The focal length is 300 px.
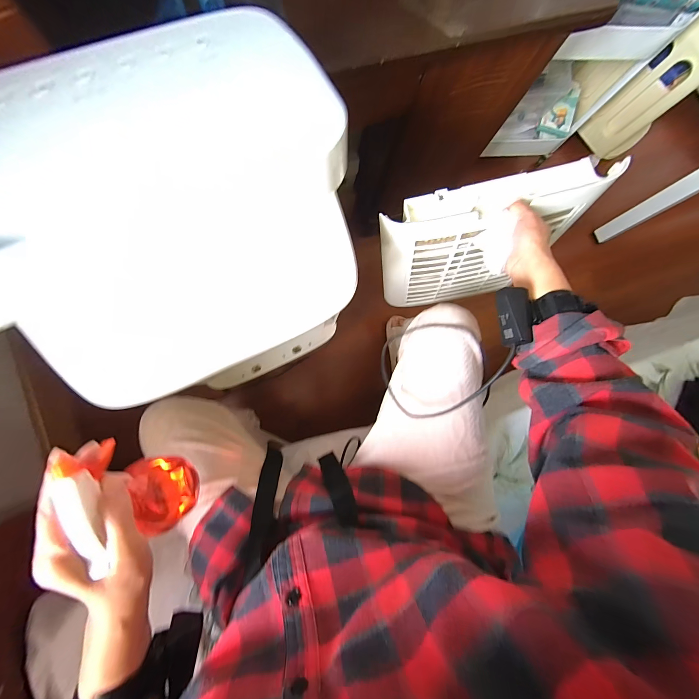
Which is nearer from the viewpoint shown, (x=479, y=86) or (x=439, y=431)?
(x=439, y=431)

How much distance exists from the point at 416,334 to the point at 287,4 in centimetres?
48.3

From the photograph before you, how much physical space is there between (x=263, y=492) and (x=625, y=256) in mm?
1494

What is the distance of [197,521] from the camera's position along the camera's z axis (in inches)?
17.05

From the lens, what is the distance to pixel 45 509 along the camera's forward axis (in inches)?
8.87

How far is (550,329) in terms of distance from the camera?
1.091 ft

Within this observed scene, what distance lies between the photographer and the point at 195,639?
30.0 cm

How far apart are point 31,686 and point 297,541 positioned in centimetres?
44.3

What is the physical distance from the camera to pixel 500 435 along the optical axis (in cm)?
51.3

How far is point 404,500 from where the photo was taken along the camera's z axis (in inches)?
15.72

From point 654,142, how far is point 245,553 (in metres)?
2.23

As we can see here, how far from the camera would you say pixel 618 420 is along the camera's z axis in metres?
0.25

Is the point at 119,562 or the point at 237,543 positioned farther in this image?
the point at 237,543

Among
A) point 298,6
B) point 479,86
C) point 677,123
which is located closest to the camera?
point 298,6

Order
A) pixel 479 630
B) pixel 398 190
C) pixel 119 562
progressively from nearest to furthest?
pixel 479 630 < pixel 119 562 < pixel 398 190

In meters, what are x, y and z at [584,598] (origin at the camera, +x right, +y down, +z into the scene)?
(0.128, 0.136, 0.162)

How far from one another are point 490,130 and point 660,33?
0.47 metres

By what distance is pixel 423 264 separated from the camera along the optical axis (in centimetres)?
56.9

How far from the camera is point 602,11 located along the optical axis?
0.44 m

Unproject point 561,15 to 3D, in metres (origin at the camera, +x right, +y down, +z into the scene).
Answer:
(0.317, -0.500, 0.446)

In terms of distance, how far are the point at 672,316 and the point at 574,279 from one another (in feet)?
1.02

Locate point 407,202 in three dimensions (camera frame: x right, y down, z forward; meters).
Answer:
(0.089, -0.224, 0.455)

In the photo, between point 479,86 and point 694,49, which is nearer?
point 479,86
